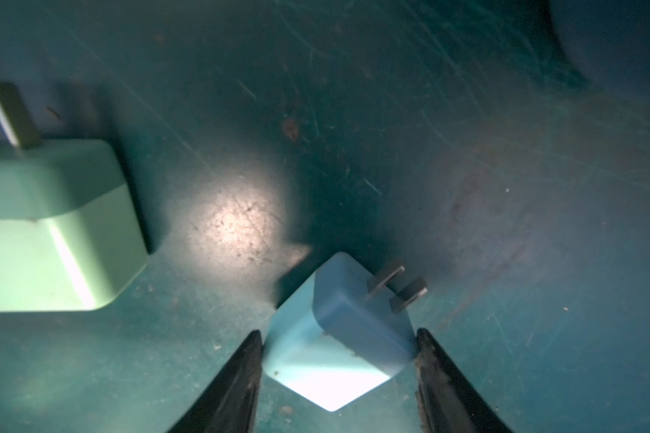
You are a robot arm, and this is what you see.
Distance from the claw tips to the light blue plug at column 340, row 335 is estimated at 2.2 cm.
